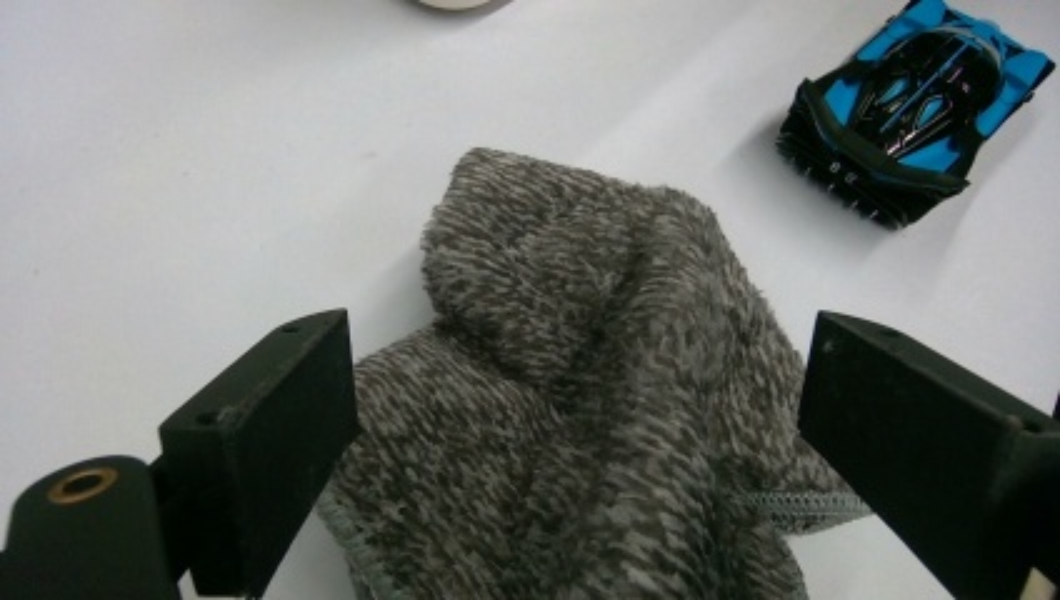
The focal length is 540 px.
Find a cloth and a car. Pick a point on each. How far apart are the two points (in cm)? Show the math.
Cloth: pixel (588, 311), depth ≈ 13.9 cm
Car: pixel (918, 106), depth ≈ 20.8 cm
Difference across the image ≈ 15.6 cm
Depth difference = 20.8 - 13.9 = 6.9 cm
Straight-line distance = sqrt(difference across the image^2 + depth difference^2) = sqrt(15.6^2 + 6.9^2) = 17.1 cm
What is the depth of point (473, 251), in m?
0.142
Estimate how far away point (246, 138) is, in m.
0.222
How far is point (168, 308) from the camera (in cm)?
18.5
